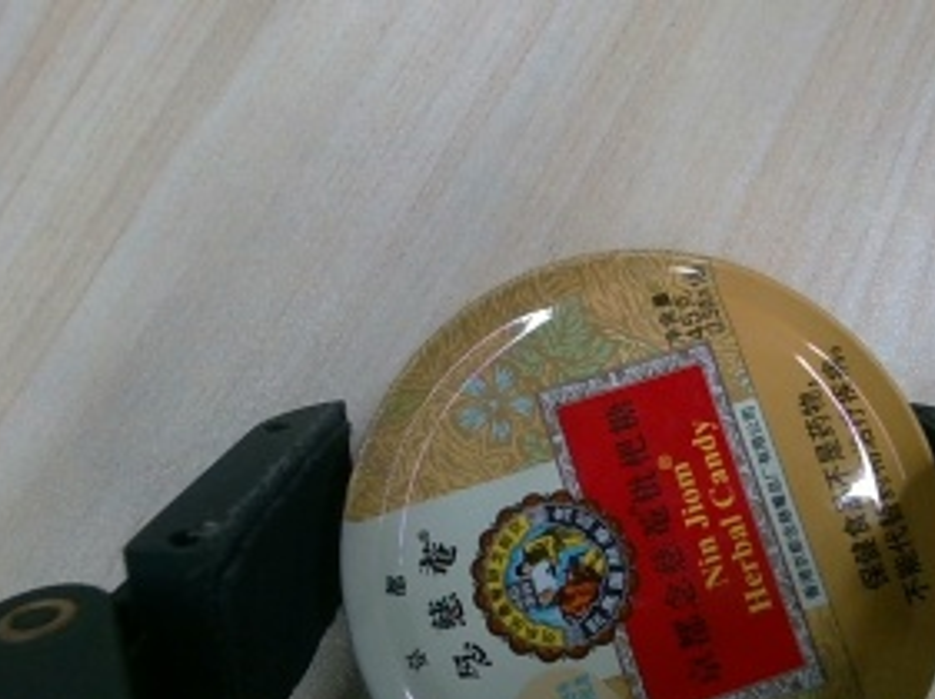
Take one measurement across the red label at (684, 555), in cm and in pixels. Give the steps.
Real size ≈ 3.6 cm
Edge pixels: (629, 388), (730, 691)
Size in pixels = √((730 − 629)² + (691 − 388)²) = 319 px
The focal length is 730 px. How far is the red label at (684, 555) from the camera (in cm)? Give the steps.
Depth = focal length × real size ÷ size in pixels = 730 × 3.6 ÷ 319 = 8.2 cm
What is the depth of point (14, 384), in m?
0.11
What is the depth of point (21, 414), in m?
0.10
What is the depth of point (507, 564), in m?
0.08
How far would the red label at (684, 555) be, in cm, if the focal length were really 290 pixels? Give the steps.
Depth = focal length × real size ÷ size in pixels = 290 × 3.6 ÷ 319 = 3.3 cm
